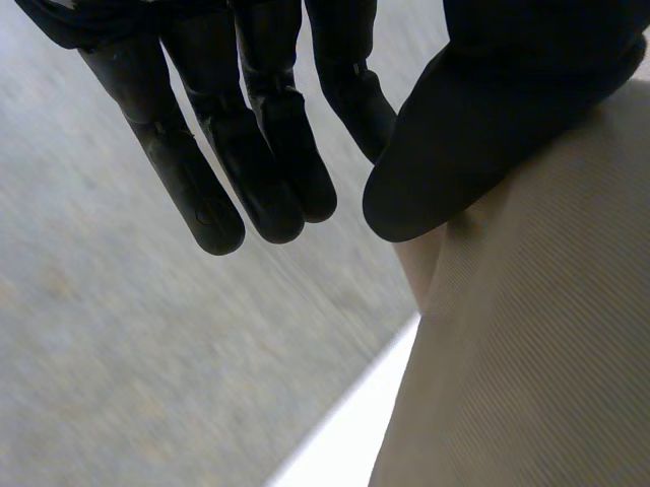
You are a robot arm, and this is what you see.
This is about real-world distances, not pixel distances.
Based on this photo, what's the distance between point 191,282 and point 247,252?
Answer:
About 0.092 m.
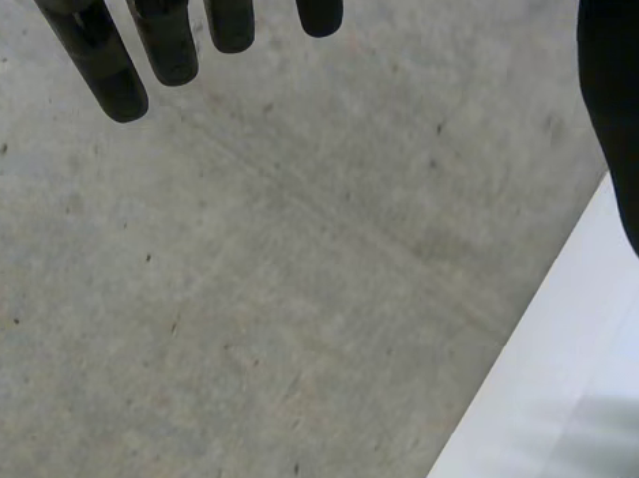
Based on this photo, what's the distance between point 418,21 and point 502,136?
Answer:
About 0.152 m.
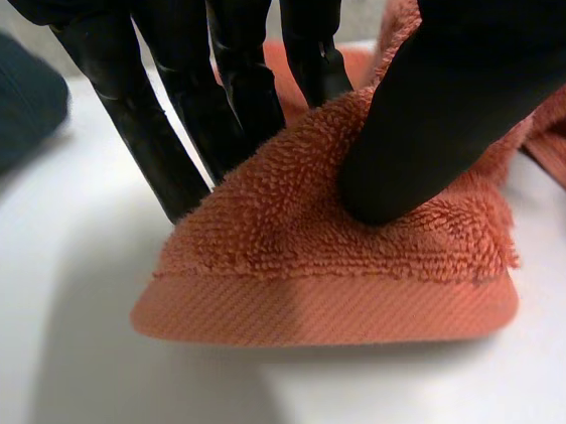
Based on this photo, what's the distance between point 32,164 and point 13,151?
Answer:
About 0.013 m.
